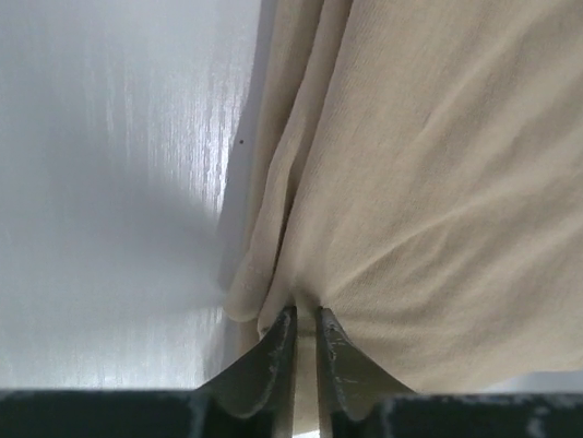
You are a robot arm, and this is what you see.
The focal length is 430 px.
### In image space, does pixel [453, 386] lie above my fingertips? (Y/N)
N

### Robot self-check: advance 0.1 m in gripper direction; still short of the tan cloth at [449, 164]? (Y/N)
N

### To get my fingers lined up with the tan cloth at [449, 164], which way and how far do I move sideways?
0.053 m right

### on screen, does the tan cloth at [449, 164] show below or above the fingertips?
above

